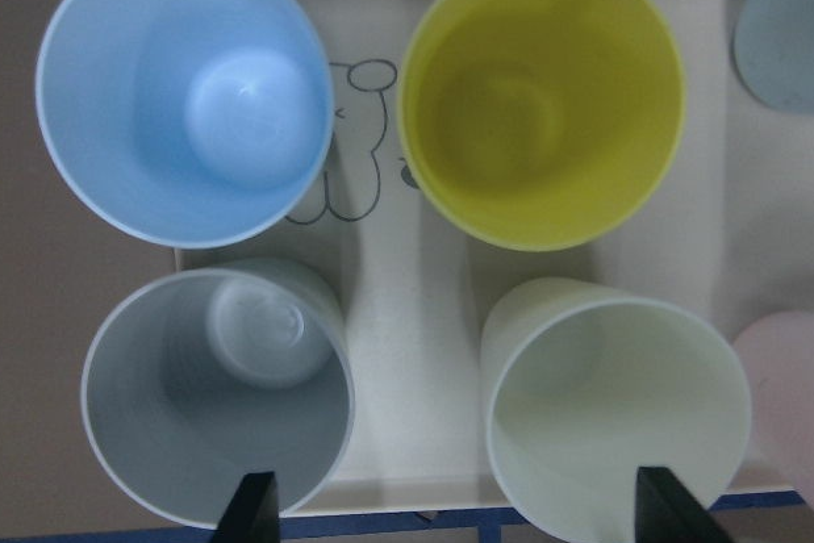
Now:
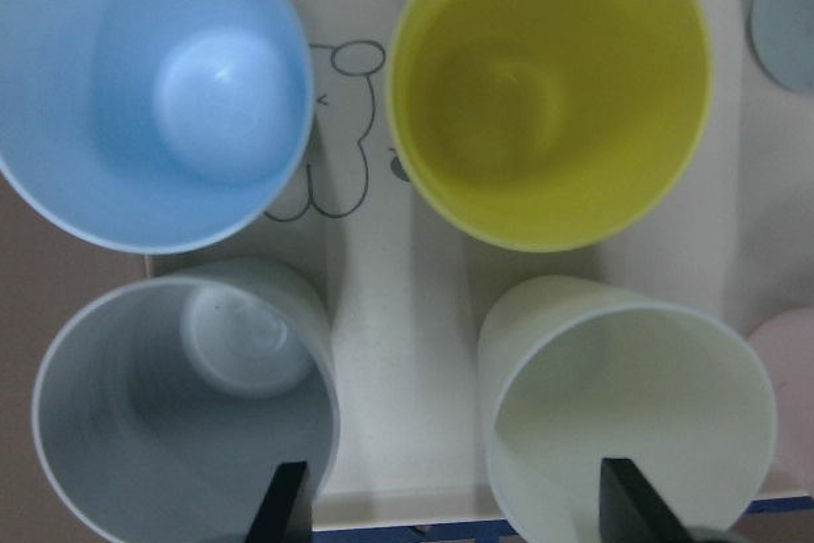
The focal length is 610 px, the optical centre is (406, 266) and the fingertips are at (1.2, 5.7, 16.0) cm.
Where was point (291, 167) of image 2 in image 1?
[312, 174]
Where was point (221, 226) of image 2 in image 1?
[245, 228]
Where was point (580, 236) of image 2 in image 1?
[570, 236]
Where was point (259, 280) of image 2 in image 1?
[279, 278]
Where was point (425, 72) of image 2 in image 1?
[433, 89]
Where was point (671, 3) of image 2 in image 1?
[649, 32]
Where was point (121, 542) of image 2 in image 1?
[160, 511]
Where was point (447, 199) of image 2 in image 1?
[452, 203]
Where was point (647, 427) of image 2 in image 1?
[639, 420]
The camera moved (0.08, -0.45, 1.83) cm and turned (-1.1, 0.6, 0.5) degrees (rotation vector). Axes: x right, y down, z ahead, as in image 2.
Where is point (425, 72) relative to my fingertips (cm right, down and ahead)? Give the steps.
In image 1: (433, 89)
Lens distortion: small
With the camera's turn undone = (433, 89) rotated by (1.1, -0.6, -0.5) degrees = (425, 76)
Disparity in y = 76 - 72 = 4 px, too small to triangulate
Depth ≈ 20.4 cm
Right of the camera = (x - centre x) × depth / focal length = (425 - 406) × 20.4 / 610 = 0.6 cm
Down from the camera = (y - centre y) × depth / focal length = (72 - 266) × 20.4 / 610 = -6.5 cm
From the fingertips = (right, down, depth) - fingertips = (0.6, -6.5, 20.4) - (1.2, 5.7, 16.0) = (-0.6, -12.2, 4.4) cm
Between the fingers? no
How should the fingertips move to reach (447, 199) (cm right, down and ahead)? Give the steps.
In image 1: (452, 203)
Lens distortion: small
With the camera's turn undone = (452, 203) rotated by (1.1, -0.6, -0.5) degrees = (445, 191)
Disparity in y = 191 - 199 = -8 px, too small to triangulate
Depth ≈ 16.0 cm
Right of the camera = (x - centre x) × depth / focal length = (447 - 406) × 16.0 / 610 = 1.1 cm
Down from the camera = (y - centre y) × depth / focal length = (199 - 266) × 16.0 / 610 = -1.8 cm
From the fingertips = (right, down, depth) - fingertips = (1.1, -1.8, 16.0) - (1.2, 5.7, 16.0) = (-0.1, -7.5, 0.0) cm
Between the fingers? no
